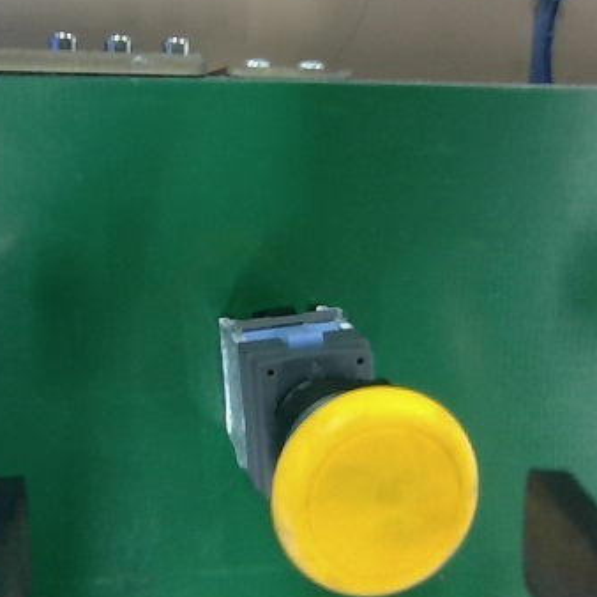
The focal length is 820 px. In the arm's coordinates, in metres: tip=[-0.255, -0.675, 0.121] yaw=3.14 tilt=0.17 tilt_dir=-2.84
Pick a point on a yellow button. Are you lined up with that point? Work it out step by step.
Yellow button: pixel (373, 488)
Spot straight below the gripper: (269, 496)
Gap right in the picture ≈ 0.018 m
Gap up in the picture ≈ 0.004 m
Picture right, in the arm's axes = (cos(yaw), sin(yaw)) = (cos(3.14), sin(3.14)) = (-1.000, 0.002)
Picture up, in the arm's axes = (-sin(yaw), cos(yaw)) = (-0.002, -1.000)
Move = gap right × picture right + gap up × picture up = 0.018 × (-1.000, 0.002) + 0.004 × (-0.002, -1.000) = (-0.018, -0.004) m
Target = tip + move = (-0.255, -0.675) + (-0.018, -0.004) = (-0.273, -0.679) m
Distance to move = √((-0.018)² + (-0.004)²) = 0.018 m
Lined up (within 0.02 m)? 0.018 < 0.02, so yes
